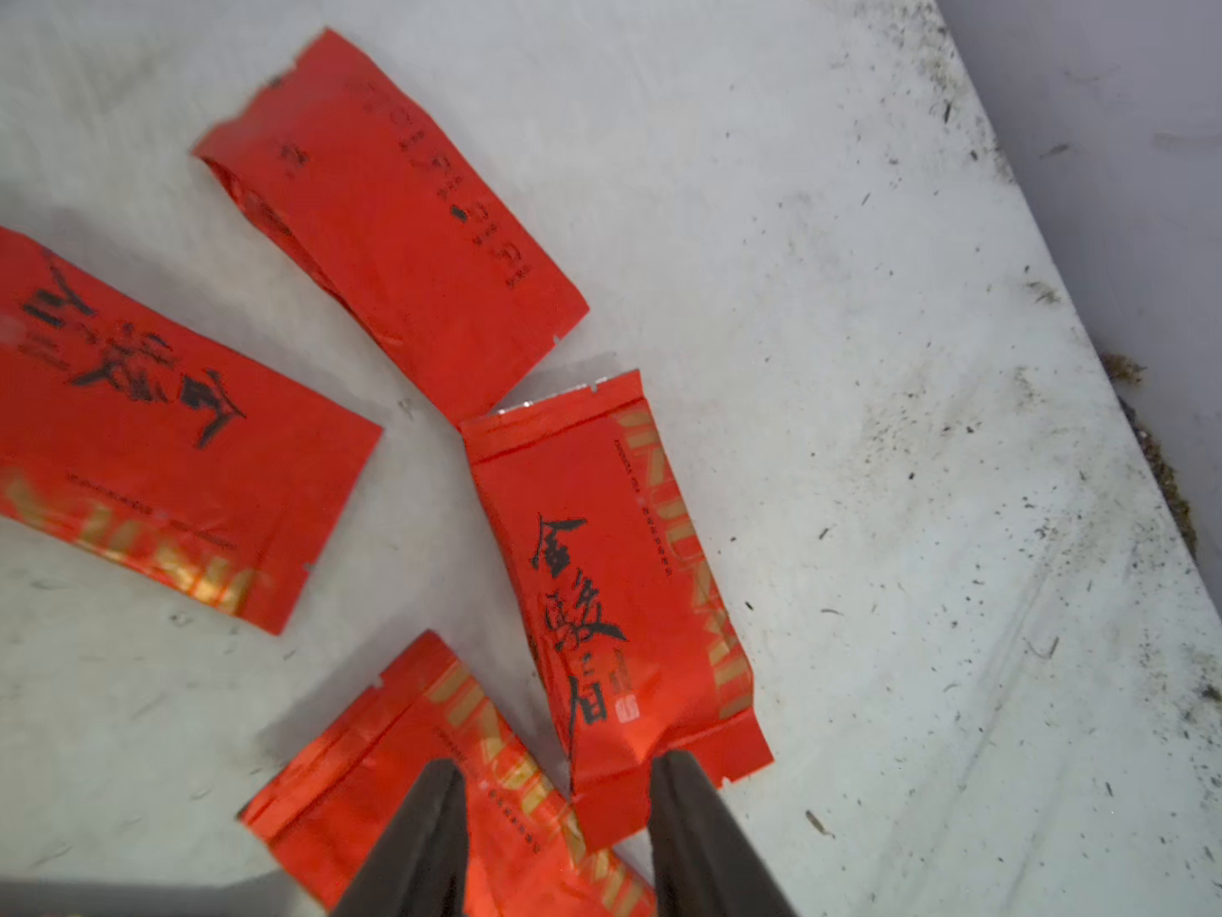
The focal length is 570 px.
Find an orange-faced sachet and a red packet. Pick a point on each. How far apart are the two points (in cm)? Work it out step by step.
Orange-faced sachet: at (630, 633), depth ~ 14.3 cm
Red packet: at (337, 164), depth ~ 14.8 cm
Gap across the image ~ 13.5 cm
Depth gap = 14.8 - 14.3 = 0.5 cm
Total distance = sqrt(gap across the image**2 + depth gap**2) = sqrt(13.5**2 + 0.5**2) = 13.5 cm
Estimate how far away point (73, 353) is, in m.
0.129
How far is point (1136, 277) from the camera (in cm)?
22.8
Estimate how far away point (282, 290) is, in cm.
15.6
